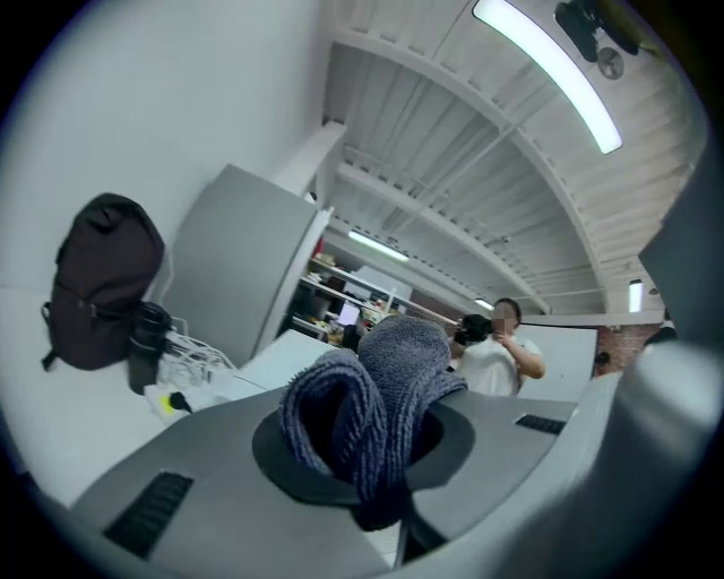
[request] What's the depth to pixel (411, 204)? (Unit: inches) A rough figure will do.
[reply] 87 in
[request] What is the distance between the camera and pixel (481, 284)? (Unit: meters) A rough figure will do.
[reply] 3.73 m
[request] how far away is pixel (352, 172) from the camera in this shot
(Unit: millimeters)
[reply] 2045 mm
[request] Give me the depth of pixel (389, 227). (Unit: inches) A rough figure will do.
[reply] 126 in
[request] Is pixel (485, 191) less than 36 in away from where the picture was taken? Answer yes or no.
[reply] no
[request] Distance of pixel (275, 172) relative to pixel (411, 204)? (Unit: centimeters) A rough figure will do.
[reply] 179 cm
